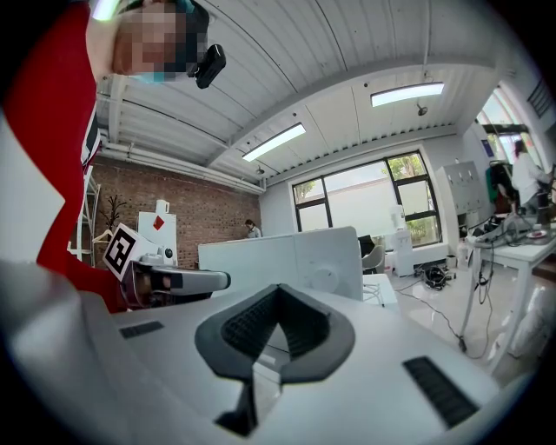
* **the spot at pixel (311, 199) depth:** 3.53 metres.
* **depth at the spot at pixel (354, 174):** 2.95 metres.
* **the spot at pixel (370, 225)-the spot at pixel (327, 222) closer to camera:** The spot at pixel (370, 225).
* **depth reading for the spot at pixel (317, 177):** 3.47 metres.
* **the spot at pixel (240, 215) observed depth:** 3.50 metres.
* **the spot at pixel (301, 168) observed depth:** 3.34 metres.
